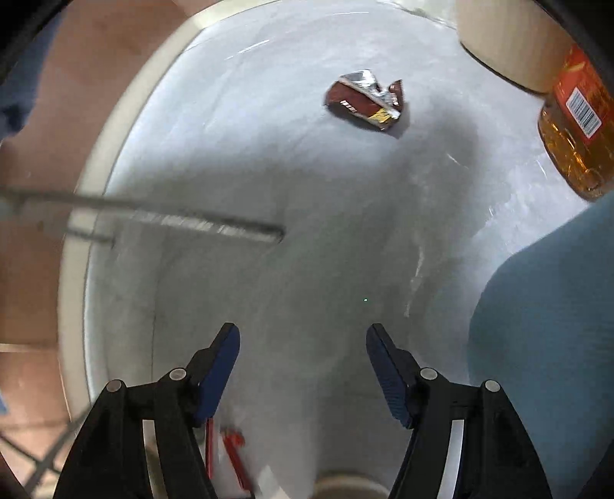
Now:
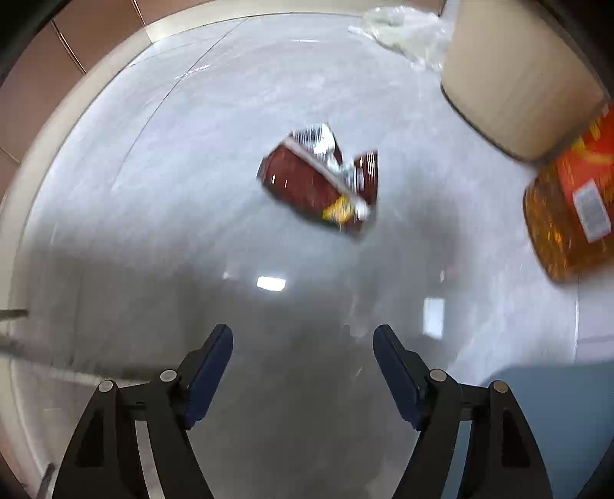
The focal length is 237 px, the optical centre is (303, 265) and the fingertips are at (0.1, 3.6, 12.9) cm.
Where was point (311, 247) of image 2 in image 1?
[364, 141]
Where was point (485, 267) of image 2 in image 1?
[501, 161]
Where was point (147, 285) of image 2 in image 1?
[243, 180]
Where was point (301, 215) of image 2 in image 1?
[356, 124]
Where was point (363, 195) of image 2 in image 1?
[395, 107]
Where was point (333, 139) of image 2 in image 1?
[373, 78]
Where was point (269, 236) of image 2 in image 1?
[335, 136]
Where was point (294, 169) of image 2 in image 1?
[347, 96]
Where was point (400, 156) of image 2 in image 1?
[425, 87]
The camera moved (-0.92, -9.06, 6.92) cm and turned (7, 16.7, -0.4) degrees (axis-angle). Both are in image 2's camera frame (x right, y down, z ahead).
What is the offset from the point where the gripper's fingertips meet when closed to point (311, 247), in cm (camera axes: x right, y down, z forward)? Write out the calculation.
Match in image 1: (364, 141)
Lens distortion: too large to triangulate
Depth ≈ 18.1 cm
Right of the camera = (x - centre x) · depth / focal length = (311 - 303) · 18.1 / 237 = 0.6 cm
Down from the camera = (y - centre y) · depth / focal length = (247 - 265) · 18.1 / 237 = -1.4 cm
Offset = (right, down, depth) - fingertips = (0.6, -1.4, 18.1) - (0.1, 3.6, 12.9) = (0.5, -5.0, 5.2) cm
Is that point where the fingertips would close? no
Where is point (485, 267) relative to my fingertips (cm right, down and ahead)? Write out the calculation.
Match in image 1: (501, 161)
Lens distortion: too large to triangulate
Depth ≈ 17.5 cm
Right of the camera ≈ 17.3 cm
Down from the camera ≈ 0.2 cm
Offset = (right, down, depth) - fingertips = (17.3, 0.2, 17.5) - (0.1, 3.6, 12.9) = (17.2, -3.4, 4.6) cm
Is that point where the fingertips would close? no
